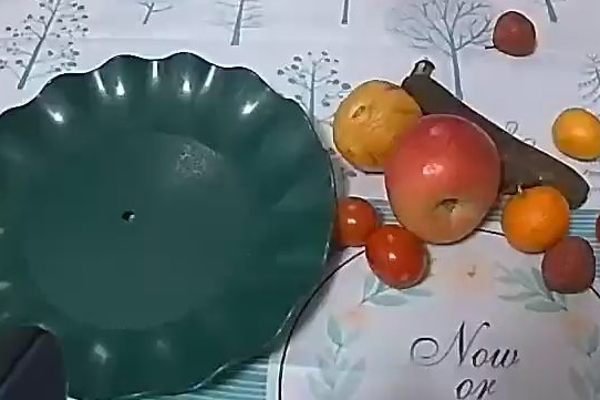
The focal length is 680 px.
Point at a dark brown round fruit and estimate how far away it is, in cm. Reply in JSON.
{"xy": [566, 267], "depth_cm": 35.6}
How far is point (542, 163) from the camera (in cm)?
39.9
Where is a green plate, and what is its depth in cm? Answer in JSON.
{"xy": [147, 212], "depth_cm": 39.6}
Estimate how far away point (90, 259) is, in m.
0.375
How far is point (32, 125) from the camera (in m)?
0.422
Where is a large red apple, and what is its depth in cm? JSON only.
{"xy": [443, 166], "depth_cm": 35.5}
